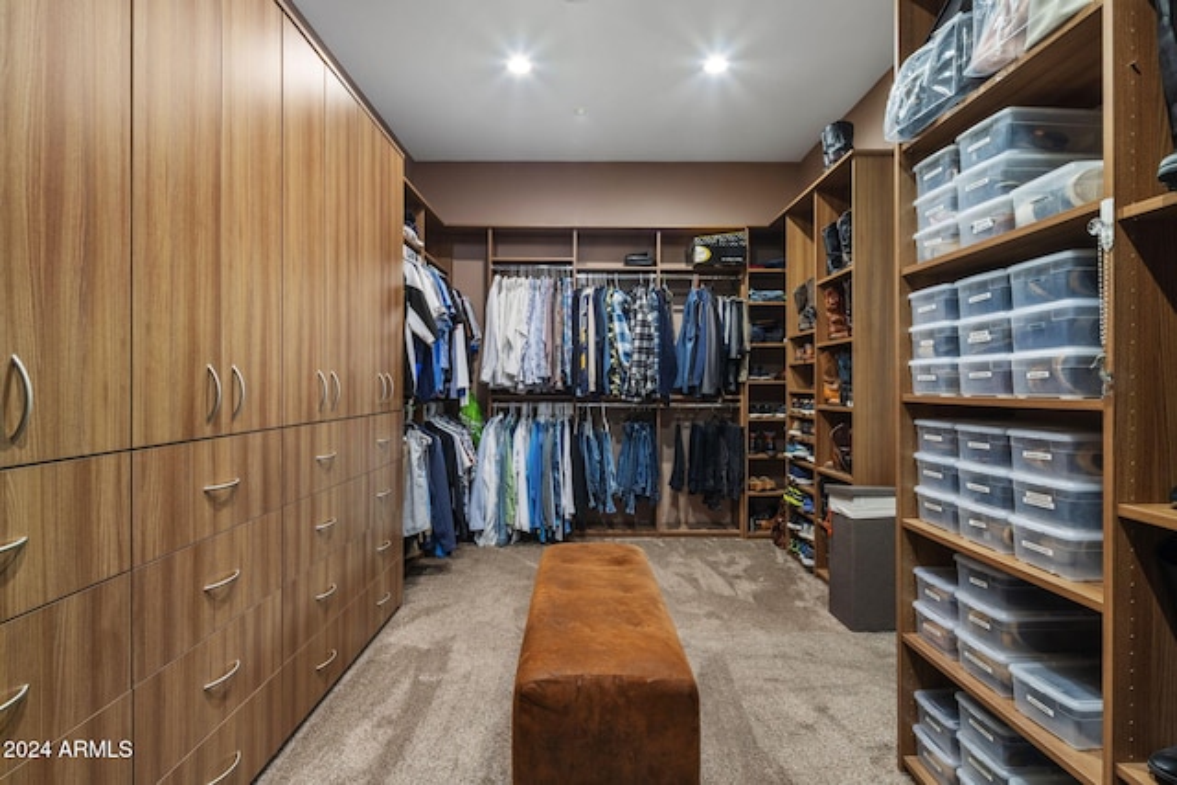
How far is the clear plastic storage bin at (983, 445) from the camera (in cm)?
134.1
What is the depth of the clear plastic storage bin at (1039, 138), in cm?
124.4
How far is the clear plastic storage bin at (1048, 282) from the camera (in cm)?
111.7
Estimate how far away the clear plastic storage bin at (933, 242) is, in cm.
151.3
